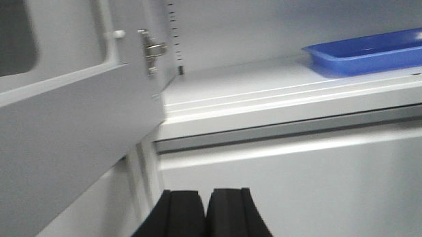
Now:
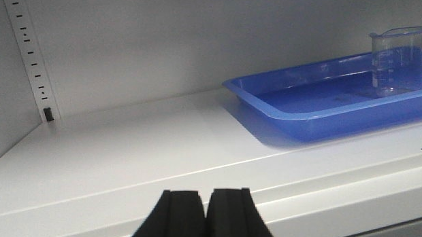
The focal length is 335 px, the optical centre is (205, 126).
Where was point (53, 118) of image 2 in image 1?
[183, 72]
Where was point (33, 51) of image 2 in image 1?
[175, 28]
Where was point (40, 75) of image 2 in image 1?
[178, 43]
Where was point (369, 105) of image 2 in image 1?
[386, 52]
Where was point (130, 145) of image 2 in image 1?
[243, 81]
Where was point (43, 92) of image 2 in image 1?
[179, 55]
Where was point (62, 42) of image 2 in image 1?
[193, 22]
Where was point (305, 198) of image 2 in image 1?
[341, 93]
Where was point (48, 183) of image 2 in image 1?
[205, 94]
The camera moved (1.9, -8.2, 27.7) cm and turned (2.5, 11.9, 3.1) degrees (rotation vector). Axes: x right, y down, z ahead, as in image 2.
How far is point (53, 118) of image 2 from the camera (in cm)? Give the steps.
Match in image 1: (183, 72)
Lens distortion: small
Corrected for the turn = (183, 72) rotated by (-2.5, -11.9, -3.1) degrees = (109, 88)
Shift in x = 109 − 53 = 56 px
Pixels from centre = 109 − 205 = -96 px
Depth = (focal length × move right − pixels from centre × move ahead) ÷ shift = (335 × 1.9 − (-96) × 27.7) ÷ 56 = (636.5 − (-2659.2)) ÷ 56 = 3295.7 ÷ 56 = 58.9 cm
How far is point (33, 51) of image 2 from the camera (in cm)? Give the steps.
Match in image 1: (175, 28)
Lens distortion: small
Corrected for the turn = (175, 28) rotated by (-2.5, -11.9, -3.1) degrees = (98, 44)
Shift in x = 98 − 33 = 65 px
Pixels from centre = 98 − 205 = -107 px
Depth = (focal length × move right − pixels from centre × move ahead) ÷ shift = (335 × 1.9 − (-107) × 27.7) ÷ 65 = (636.5 − (-2963.9)) ÷ 65 = 3600.4 ÷ 65 = 55.4 cm
